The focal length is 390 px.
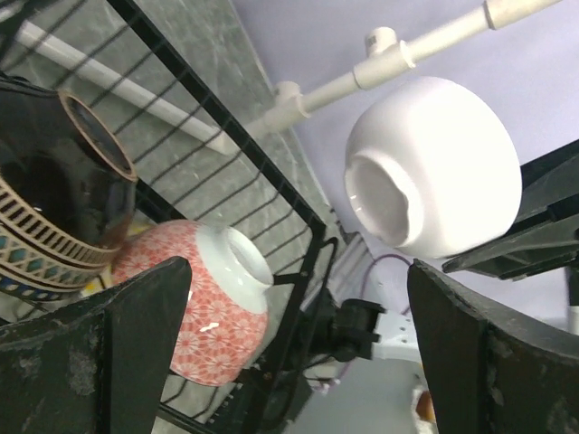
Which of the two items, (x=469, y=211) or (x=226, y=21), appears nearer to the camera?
(x=469, y=211)

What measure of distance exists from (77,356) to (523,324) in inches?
3.75

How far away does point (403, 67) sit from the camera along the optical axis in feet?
1.419

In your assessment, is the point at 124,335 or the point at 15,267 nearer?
the point at 124,335

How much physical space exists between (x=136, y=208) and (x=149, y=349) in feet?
1.271

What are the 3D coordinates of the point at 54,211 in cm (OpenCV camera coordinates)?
(-9.5, -0.2, 16.4)

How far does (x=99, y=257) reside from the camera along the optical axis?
0.188 m

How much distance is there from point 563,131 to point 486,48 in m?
0.180

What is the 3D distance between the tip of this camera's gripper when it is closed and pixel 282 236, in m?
0.549

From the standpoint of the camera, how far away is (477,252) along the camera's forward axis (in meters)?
0.212

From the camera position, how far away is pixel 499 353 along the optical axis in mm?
73

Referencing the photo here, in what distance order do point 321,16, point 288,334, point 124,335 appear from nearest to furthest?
point 124,335 < point 288,334 < point 321,16

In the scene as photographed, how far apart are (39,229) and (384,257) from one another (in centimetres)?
79.4

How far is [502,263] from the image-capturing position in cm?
24.5

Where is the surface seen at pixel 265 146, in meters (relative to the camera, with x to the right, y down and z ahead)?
(-0.042, -0.127, 0.715)

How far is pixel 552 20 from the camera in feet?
1.760

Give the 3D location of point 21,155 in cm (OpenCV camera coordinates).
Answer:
(-10.4, -2.4, 15.7)

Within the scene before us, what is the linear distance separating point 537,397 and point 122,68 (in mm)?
589

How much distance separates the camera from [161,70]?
583 millimetres

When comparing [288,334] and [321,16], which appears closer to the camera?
[288,334]

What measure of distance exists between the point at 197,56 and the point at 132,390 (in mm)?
626

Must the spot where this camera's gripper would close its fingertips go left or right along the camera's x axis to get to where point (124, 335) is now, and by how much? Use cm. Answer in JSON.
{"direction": "left", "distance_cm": 4.5}

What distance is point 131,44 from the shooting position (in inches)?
21.83

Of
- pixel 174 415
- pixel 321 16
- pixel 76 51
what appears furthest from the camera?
pixel 321 16

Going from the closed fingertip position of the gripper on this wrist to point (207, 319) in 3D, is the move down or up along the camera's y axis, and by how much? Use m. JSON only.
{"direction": "down", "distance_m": 0.038}

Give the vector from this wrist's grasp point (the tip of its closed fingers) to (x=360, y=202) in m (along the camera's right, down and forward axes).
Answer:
(0.040, -0.027, 0.084)

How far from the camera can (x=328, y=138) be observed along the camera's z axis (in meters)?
0.807
